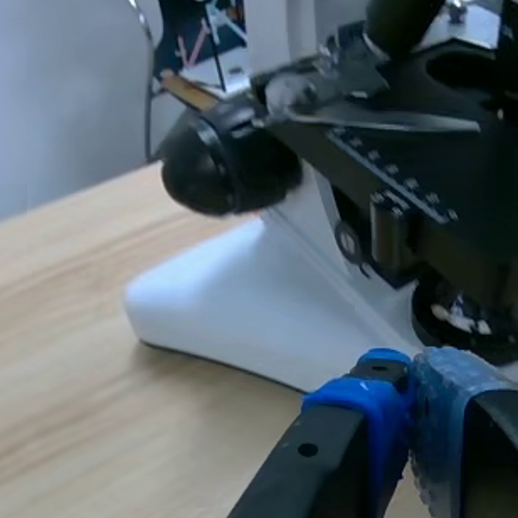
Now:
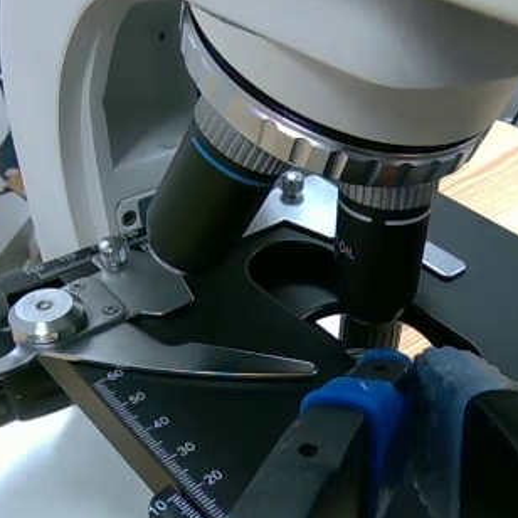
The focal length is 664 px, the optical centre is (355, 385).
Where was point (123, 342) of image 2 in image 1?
[343, 110]
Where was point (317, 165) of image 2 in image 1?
out of view
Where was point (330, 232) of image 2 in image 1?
[488, 46]
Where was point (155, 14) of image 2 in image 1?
out of view
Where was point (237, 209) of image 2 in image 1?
out of view
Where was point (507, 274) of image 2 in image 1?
out of view
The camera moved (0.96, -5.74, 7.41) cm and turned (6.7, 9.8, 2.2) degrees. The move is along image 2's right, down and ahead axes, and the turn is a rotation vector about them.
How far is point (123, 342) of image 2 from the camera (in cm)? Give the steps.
In image 1: (343, 110)
Lens distortion: small
Corrected for the turn = (343, 110) rotated by (-6.7, -9.8, -2.2) degrees = (222, 196)
Disparity in y = 196 − 342 = -146 px
Pixels from centre = 196 − 385 = -189 px
Depth = (focal length × move down − pixels from centre × move ahead) / disparity = (664 × (-5.74) − (-189) × 7.41) / (-146) = (-3811.36 − (-1400.49)) / (-146) = -2410.87 / (-146) = 16.5 cm
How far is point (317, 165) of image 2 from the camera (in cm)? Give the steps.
In image 1: out of view, so can't triangulate
Depth ≈ 12.3 cm
